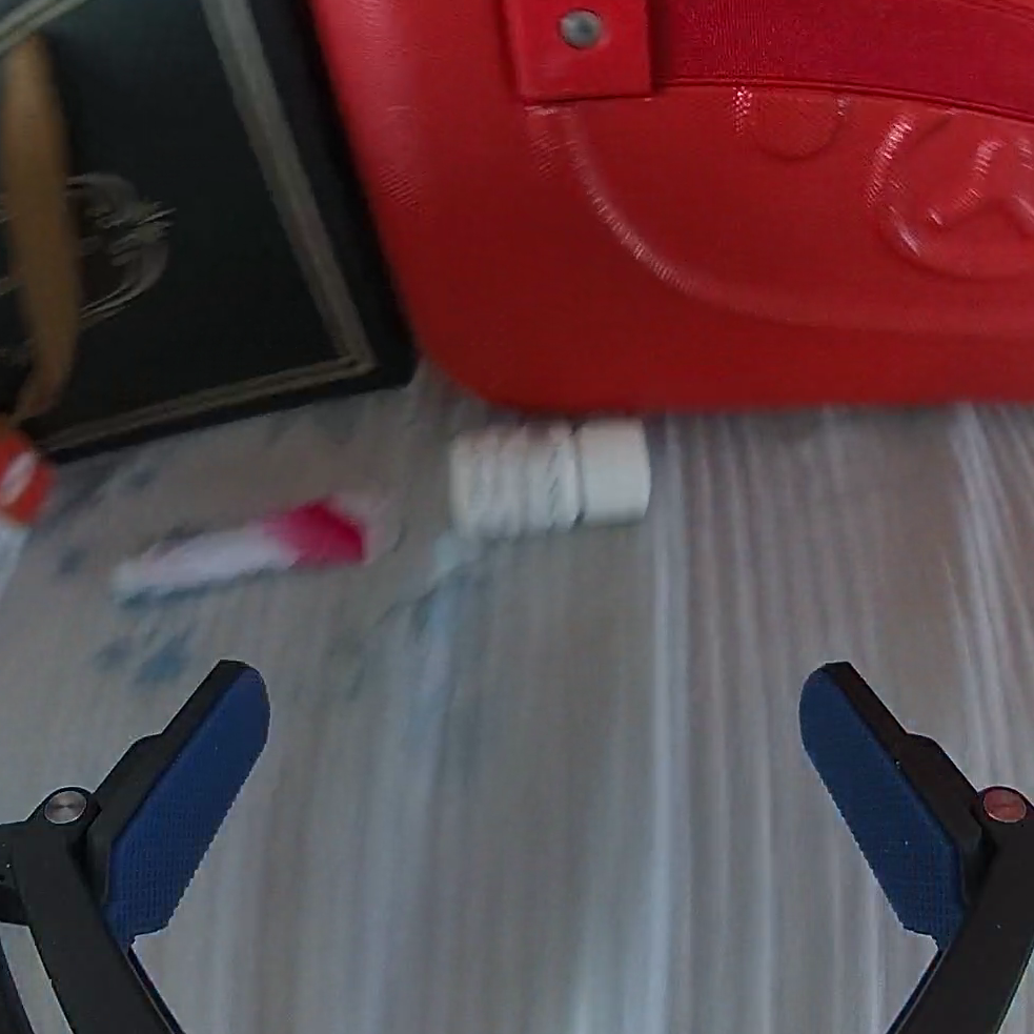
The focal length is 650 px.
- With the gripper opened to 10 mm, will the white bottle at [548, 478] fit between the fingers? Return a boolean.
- false
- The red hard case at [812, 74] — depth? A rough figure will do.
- 96 mm
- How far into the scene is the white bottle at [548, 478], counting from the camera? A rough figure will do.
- 168 mm
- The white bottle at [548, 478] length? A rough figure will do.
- 52 mm
